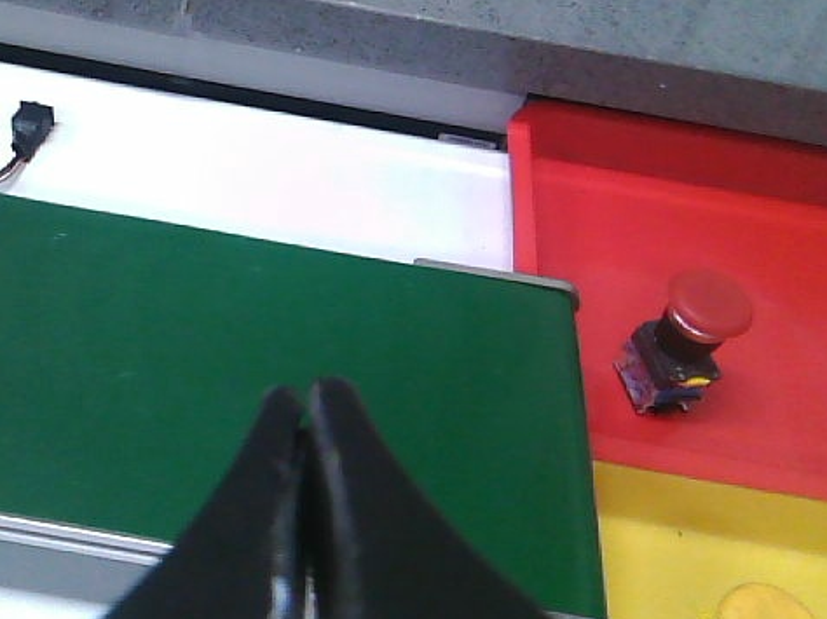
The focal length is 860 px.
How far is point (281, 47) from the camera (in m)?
0.526
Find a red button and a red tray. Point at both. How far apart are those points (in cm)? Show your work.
Red button: pixel (710, 306), depth ≈ 39.6 cm
Red tray: pixel (628, 201), depth ≈ 55.3 cm
Difference across the image ≈ 5.6 cm
Depth difference = 55.3 − 39.6 = 15.7 cm
Distance = √(difference across the image² + depth difference²) = √(5.6² + 15.7²) = 16.7 cm
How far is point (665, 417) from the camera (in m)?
0.440
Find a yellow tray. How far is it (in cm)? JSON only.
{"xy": [683, 541], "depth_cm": 39.5}
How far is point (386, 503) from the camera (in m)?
0.083
